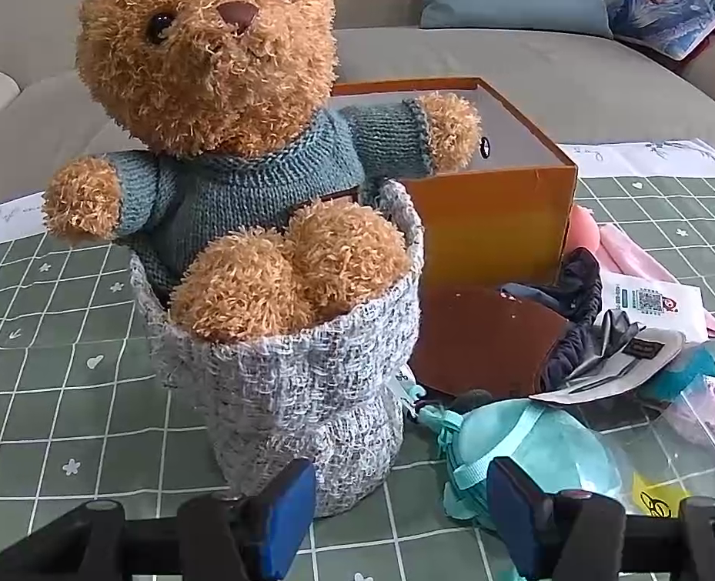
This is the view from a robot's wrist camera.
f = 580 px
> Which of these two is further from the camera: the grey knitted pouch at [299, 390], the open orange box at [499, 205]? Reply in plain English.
The open orange box is more distant.
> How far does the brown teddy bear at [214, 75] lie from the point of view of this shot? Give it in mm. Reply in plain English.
The camera is 190 millimeters from the brown teddy bear at [214, 75].
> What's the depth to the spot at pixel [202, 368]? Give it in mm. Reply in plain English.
I'd say 205 millimeters.
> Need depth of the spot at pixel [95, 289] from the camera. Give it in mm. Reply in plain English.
Maybe 484 millimeters.
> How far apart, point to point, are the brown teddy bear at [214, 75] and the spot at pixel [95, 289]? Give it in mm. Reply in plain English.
I get 355 millimeters.
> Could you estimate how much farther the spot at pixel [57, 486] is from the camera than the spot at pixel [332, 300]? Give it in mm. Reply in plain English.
I'd say 119 millimeters.
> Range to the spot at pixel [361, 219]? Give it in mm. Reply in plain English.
The spot at pixel [361, 219] sits about 215 millimeters away.
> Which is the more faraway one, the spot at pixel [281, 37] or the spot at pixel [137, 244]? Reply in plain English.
The spot at pixel [137, 244] is the farther one.
